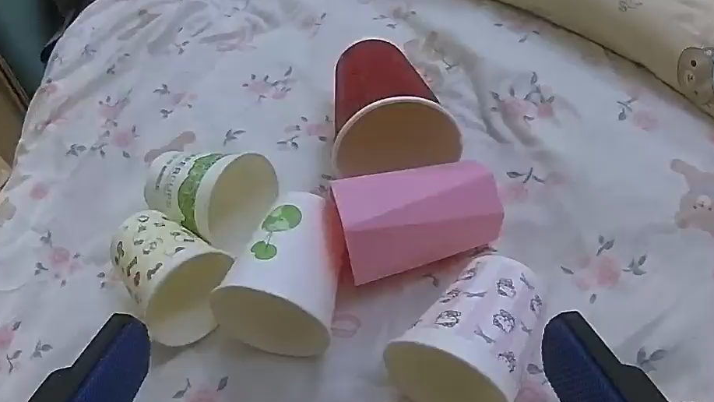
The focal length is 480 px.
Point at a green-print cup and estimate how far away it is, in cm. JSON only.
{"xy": [276, 301], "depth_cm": 23.7}
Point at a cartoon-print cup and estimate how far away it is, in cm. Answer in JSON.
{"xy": [462, 361], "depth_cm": 18.8}
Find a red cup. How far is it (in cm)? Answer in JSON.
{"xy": [392, 125], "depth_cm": 29.9}
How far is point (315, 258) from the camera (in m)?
0.26
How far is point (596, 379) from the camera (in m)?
0.08
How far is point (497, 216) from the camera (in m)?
0.28
